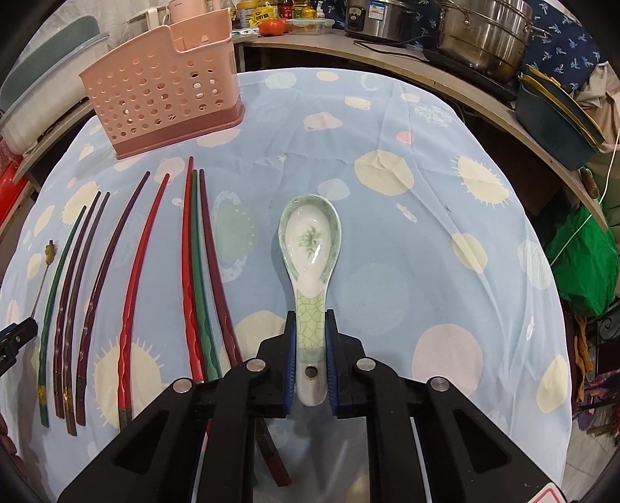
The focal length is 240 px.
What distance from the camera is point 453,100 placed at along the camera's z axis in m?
0.36

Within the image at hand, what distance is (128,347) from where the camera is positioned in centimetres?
11.3

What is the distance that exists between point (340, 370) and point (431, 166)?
19.8 cm

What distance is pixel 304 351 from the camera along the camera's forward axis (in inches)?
4.36

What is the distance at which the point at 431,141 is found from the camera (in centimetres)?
21.2

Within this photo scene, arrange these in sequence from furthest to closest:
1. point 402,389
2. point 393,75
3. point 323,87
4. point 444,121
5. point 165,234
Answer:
1. point 393,75
2. point 323,87
3. point 444,121
4. point 165,234
5. point 402,389

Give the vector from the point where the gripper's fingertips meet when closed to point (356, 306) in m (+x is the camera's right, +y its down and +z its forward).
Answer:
(0.024, -0.011, 0.003)

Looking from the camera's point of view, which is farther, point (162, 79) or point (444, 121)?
point (444, 121)

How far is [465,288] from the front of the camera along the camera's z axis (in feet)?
0.44

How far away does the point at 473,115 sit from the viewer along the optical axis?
0.38 meters

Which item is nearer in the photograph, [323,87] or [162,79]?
[162,79]

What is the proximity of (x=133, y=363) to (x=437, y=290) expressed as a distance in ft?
0.65

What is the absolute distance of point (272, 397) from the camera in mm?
65

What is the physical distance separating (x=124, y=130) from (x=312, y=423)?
34.3 centimetres

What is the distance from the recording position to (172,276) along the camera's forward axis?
141 mm

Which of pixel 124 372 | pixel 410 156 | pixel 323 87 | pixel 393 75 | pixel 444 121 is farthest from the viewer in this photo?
pixel 393 75

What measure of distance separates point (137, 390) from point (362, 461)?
0.14 m

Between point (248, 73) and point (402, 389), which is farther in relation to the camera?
point (248, 73)

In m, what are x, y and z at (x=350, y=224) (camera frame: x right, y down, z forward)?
(0.026, -0.024, 0.157)

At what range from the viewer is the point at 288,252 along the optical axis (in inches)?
5.53

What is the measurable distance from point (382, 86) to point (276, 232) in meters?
0.30

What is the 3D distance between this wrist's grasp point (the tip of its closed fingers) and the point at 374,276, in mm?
46

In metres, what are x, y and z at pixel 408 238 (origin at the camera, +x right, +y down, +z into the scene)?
(0.065, -0.015, 0.152)

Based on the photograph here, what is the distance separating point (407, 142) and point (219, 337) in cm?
23.5

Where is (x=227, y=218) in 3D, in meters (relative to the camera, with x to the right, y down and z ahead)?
(-0.060, -0.030, 0.163)

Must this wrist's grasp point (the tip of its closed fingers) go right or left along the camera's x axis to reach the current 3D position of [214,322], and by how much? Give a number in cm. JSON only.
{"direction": "left", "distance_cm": 5.7}

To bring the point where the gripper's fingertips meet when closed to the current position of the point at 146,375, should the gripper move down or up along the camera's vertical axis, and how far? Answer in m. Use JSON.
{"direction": "down", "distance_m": 0.033}
